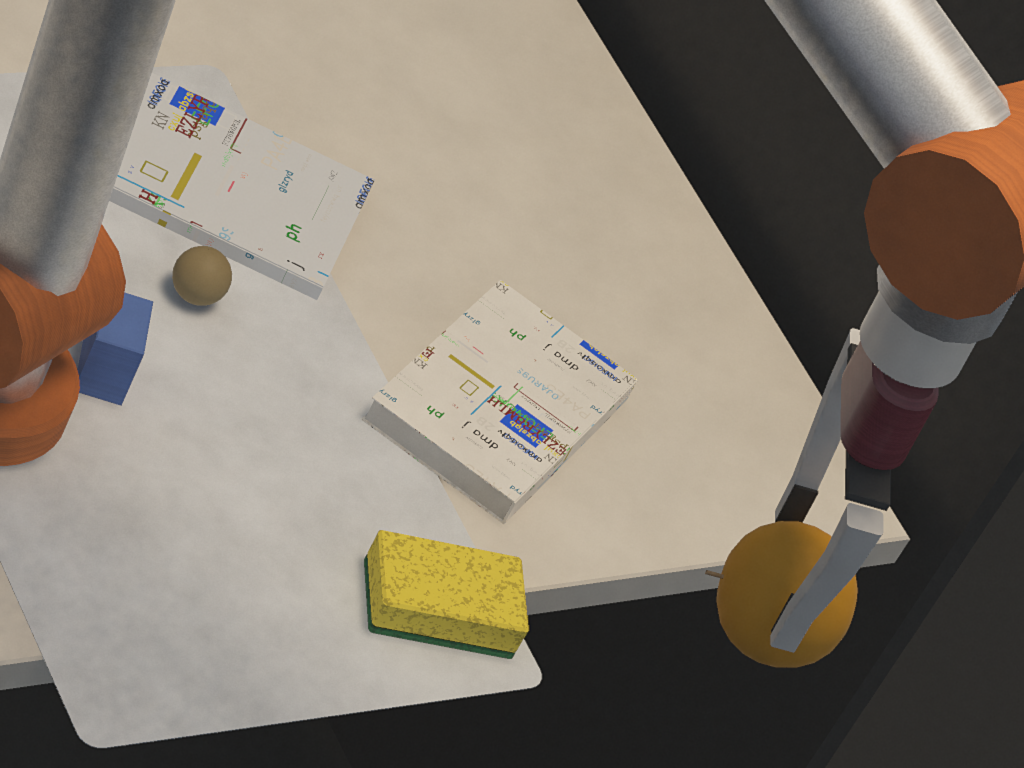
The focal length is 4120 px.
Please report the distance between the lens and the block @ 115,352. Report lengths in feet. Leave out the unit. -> 8.6
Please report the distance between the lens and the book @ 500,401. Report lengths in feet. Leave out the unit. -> 9.0
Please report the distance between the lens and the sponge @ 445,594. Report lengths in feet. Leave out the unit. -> 8.5
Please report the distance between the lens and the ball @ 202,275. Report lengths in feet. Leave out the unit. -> 8.9
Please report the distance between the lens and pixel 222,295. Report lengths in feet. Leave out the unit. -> 9.0
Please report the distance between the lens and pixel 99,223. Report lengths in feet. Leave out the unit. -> 8.2
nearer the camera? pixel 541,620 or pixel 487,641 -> pixel 487,641
